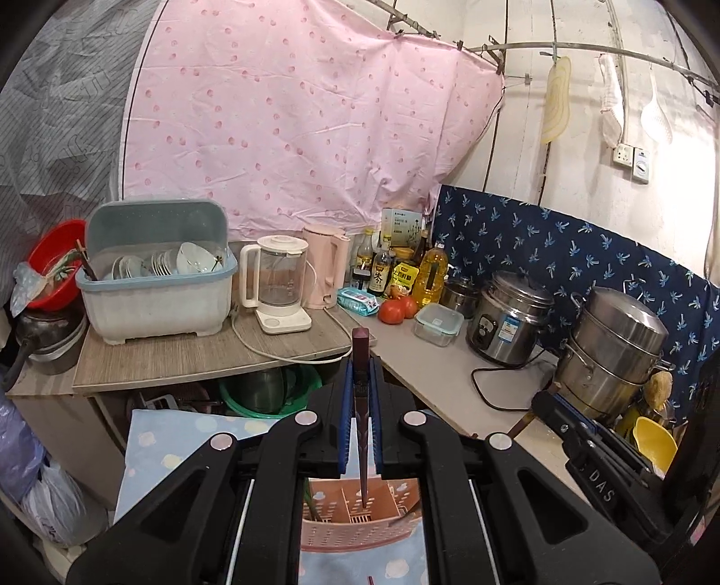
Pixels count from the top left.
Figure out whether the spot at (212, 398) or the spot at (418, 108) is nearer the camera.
spot at (212, 398)
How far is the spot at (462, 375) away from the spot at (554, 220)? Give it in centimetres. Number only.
66.5
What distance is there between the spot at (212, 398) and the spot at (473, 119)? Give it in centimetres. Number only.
151.8
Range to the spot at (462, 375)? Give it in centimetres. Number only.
73.6
